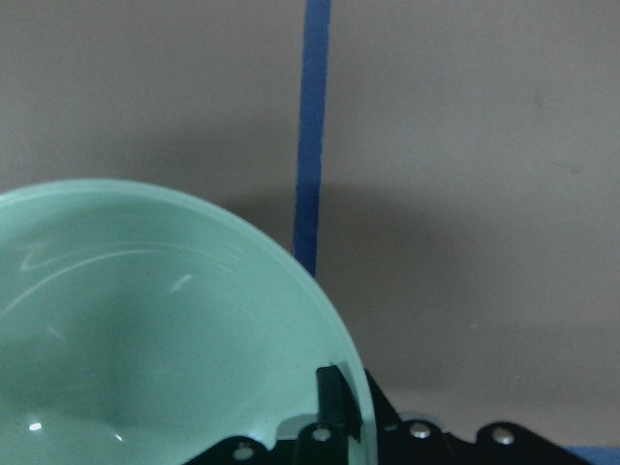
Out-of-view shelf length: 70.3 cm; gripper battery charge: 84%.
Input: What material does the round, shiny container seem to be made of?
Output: It seems to be made of smooth, glossy plastic.
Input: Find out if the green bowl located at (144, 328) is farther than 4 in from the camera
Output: yes
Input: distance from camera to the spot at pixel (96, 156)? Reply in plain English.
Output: It's 7.2 in away.
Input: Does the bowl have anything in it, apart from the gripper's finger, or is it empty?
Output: It looks empty in the part that can be seen.
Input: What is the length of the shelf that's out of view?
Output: 70.3 cm
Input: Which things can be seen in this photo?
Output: A pale green bowl, a black gripper with metal screws, and a grey surface with blue strips are in view.
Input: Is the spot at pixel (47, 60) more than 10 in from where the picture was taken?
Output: no
